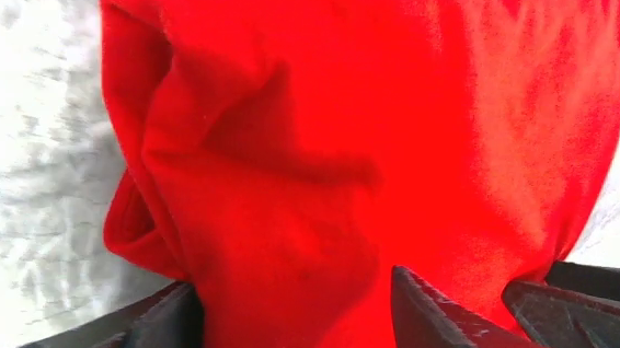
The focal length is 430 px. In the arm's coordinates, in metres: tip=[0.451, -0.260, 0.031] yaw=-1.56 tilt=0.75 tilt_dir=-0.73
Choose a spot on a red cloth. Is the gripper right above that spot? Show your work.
Red cloth: at (326, 126)
Going straight down, the gripper lands at: (302, 273)
Gap right in the image ≈ 0.005 m
Gap up in the image ≈ 0.051 m
Image right, in the arm's axes = (cos(yaw), sin(yaw)) = (cos(-1.56), sin(-1.56)) = (0.011, -1.000)
Image up, in the arm's axes = (-sin(yaw), cos(yaw)) = (1.000, 0.011)
Move = gap right × image right + gap up × image up = 0.005 × (0.011, -1.000) + 0.051 × (1.000, 0.011) = (0.051, -0.004) m
Goal = tip + move = (0.451, -0.260) + (0.051, -0.004) = (0.502, -0.264) m
Distance to move = √(0.051² + (-0.004)²) = 0.051 m
Lined up (within 0.02 m)? 0.051 ≥ 0.02, so no
